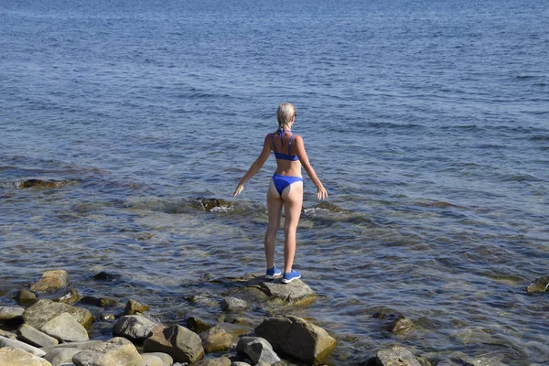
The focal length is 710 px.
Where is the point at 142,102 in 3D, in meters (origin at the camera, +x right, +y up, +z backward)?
(-4.93, 2.98, -26.50)

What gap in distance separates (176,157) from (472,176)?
7.41 metres

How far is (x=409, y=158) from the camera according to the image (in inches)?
705

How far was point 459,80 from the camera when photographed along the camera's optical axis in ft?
96.9

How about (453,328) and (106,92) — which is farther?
(106,92)

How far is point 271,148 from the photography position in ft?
28.9

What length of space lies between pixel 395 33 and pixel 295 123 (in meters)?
31.8

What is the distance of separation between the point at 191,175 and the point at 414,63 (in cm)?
2139

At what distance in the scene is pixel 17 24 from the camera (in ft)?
207

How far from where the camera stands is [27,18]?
232 ft

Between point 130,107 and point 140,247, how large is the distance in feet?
48.8

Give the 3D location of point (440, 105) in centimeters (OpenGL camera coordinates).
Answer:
(568, 265, -2433)

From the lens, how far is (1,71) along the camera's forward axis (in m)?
34.2

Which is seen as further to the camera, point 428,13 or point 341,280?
point 428,13

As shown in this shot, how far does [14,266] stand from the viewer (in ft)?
34.3

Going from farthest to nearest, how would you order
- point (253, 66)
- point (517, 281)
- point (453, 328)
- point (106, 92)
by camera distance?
point (253, 66) → point (106, 92) → point (517, 281) → point (453, 328)

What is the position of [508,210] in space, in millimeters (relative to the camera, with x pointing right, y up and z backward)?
(4468, -533, -13586)

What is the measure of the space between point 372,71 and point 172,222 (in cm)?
2189

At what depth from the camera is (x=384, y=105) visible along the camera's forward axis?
2472 cm

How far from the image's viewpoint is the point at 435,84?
2870 centimetres

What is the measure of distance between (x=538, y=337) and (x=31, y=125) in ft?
59.6

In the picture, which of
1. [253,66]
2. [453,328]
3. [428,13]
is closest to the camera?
[453,328]
